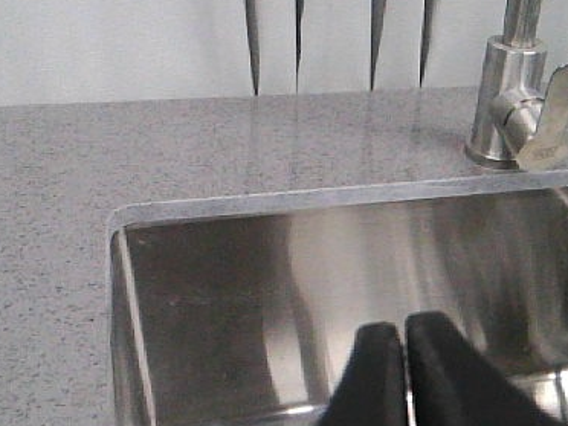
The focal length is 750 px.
Depth estimate for the spot at (422,280), please.
567mm
Can you tell me which is farther away, the spot at (443,422) or the spot at (69,121)?
The spot at (69,121)
Please report the distance between the lens and the spot at (451,200).
537mm
